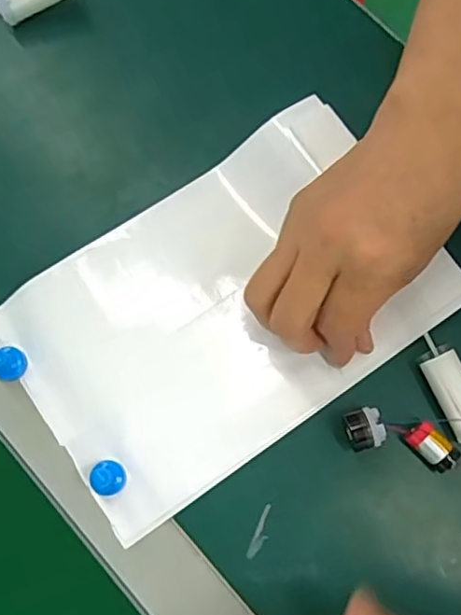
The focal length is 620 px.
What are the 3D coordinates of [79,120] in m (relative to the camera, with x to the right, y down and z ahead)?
(-0.095, -0.117, 0.394)

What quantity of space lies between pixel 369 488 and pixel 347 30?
0.939ft

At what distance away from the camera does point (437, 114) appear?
29.3 cm

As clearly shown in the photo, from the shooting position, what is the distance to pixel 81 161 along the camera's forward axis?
0.387 metres

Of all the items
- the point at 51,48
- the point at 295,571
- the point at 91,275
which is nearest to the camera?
the point at 295,571

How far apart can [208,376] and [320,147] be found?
0.495 feet

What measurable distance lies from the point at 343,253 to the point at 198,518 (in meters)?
0.162

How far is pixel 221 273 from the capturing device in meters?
0.368

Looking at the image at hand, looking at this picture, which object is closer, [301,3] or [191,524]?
[191,524]

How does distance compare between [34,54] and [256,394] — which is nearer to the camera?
[256,394]

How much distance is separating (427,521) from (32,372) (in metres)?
0.235

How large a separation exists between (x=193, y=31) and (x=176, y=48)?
0.017 m

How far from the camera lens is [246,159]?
372 millimetres

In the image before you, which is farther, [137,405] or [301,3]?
[301,3]

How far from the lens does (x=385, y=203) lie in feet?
0.918

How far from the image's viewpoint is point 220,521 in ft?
1.075

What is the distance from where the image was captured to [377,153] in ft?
0.986

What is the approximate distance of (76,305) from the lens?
1.172 ft

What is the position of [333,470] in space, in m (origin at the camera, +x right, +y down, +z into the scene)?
(0.056, 0.089, 0.334)

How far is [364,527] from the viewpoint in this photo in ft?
1.077

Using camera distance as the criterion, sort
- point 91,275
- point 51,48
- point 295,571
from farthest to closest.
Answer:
1. point 51,48
2. point 91,275
3. point 295,571

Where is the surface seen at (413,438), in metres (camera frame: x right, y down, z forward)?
(0.097, 0.069, 0.322)

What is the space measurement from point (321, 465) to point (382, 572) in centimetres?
6.3
